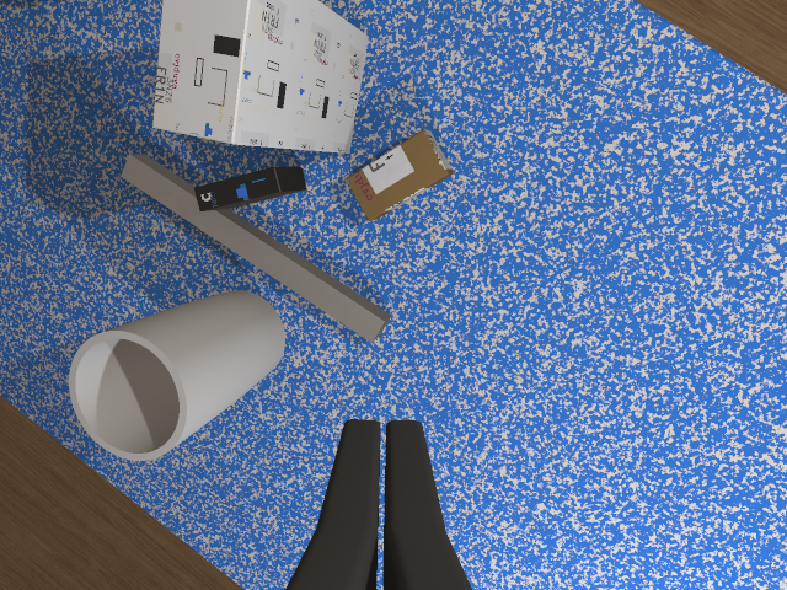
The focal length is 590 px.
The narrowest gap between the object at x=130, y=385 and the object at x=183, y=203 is 3 cm.
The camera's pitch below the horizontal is 71°.
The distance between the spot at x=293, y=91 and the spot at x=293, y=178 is 11 cm.
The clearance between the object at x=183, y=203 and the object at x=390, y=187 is 6 cm.
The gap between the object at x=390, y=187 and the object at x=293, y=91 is 2 cm.
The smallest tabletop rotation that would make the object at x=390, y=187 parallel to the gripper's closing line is 32°.
